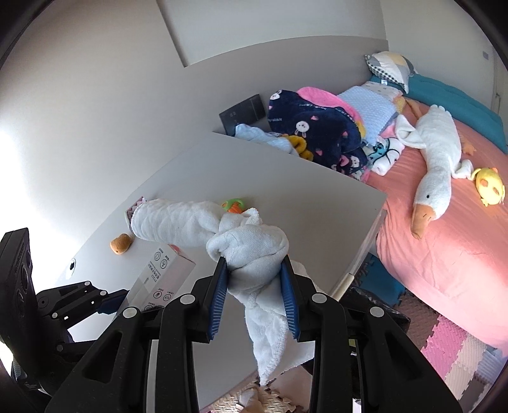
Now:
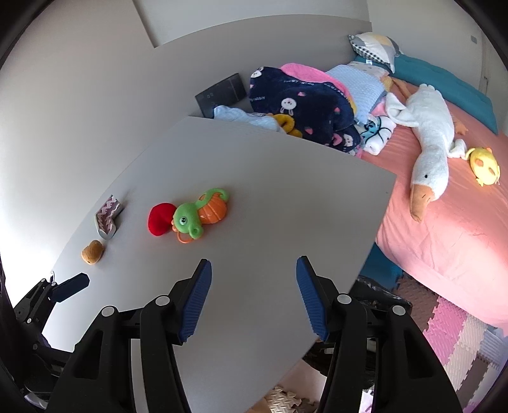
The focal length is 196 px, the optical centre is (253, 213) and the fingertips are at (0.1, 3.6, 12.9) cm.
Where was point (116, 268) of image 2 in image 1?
[143, 259]
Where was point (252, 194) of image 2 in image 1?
[265, 206]
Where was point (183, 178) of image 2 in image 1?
[207, 188]
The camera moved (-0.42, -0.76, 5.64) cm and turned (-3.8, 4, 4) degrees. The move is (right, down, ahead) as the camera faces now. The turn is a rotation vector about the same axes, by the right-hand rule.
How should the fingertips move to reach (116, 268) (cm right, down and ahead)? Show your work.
In image 1: (143, 259)
Lens distortion: too large to triangulate
Estimated depth ≈ 23.0 cm
Right of the camera ≈ -20.3 cm
Down from the camera ≈ 8.2 cm
Offset = (right, down, depth) − fingertips = (-20.3, 8.2, 23.0) − (0.1, 3.6, 12.9) = (-20.4, 4.6, 10.1) cm
Between the fingers? no
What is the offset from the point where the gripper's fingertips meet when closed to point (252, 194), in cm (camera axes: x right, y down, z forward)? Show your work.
In image 1: (265, 206)
Lens distortion: small
Without the rotation = (265, 206) rotated by (3.8, -4, -4) degrees = (250, 193)
Disparity in x = 250 − 252 = -2 px, too small to triangulate
Estimated depth ≈ 24.3 cm
Right of the camera = (x − centre x) × depth ÷ focal length = (252 − 253) × 24.3 ÷ 196 = -0.1 cm
Down from the camera = (y − centre y) × depth ÷ focal length = (194 − 213) × 24.3 ÷ 196 = -2.4 cm
Offset = (right, down, depth) − fingertips = (-0.1, -2.4, 24.3) − (0.1, 3.6, 12.9) = (-0.2, -6.0, 11.4) cm
Between the fingers? no
